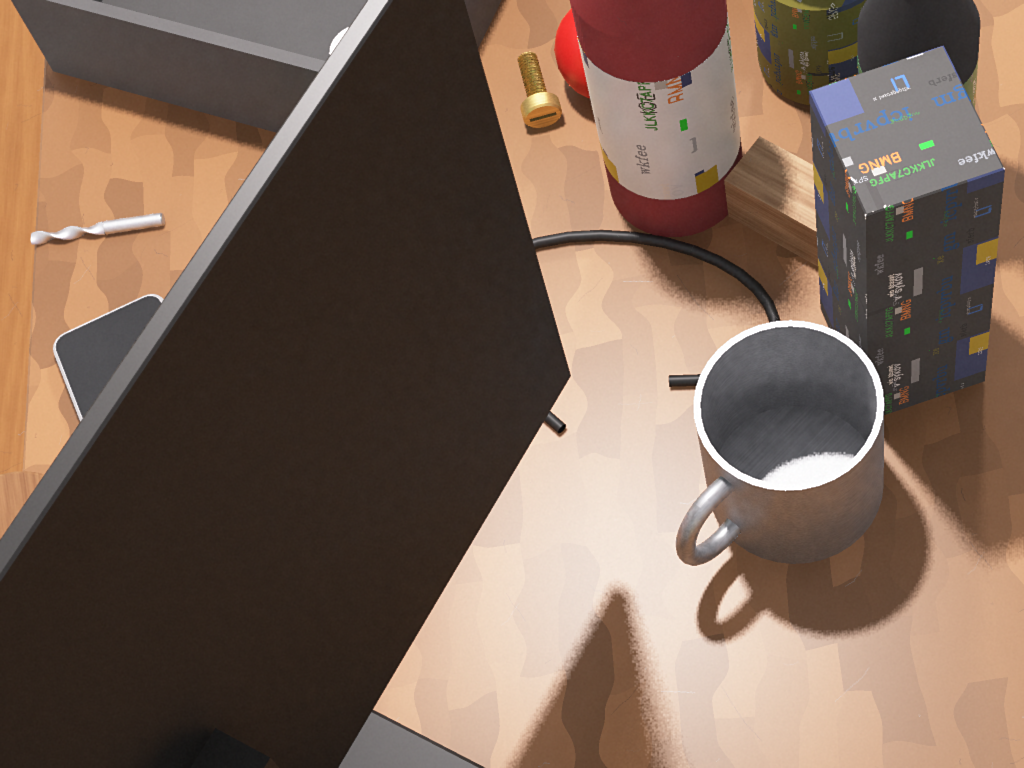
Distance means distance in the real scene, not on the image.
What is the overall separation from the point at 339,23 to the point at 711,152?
280 millimetres

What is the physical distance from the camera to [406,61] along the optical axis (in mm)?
720

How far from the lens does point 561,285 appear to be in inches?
46.39

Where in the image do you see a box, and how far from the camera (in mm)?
[907,224], 947 mm

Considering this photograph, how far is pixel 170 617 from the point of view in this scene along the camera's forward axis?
727mm

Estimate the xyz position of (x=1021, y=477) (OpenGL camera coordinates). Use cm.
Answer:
(26.0, -4.8, -108.6)

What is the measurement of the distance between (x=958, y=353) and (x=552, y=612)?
0.24m

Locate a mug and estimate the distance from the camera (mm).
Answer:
(786,434), 1113 mm

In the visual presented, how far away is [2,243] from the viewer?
2.03 meters

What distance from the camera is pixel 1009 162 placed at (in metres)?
1.17

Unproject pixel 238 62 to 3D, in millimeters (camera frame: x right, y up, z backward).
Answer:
(-153, 180, -1195)

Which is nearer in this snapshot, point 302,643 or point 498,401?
point 302,643

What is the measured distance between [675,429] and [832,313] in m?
0.10

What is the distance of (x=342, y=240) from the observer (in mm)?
730

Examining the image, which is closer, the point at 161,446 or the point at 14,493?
the point at 161,446

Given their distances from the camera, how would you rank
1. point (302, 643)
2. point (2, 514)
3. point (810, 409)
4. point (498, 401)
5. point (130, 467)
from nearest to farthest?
point (130, 467), point (302, 643), point (498, 401), point (2, 514), point (810, 409)

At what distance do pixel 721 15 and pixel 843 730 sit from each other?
13.96 inches

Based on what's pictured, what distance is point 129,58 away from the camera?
4.082 feet

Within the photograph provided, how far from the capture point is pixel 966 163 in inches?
36.77
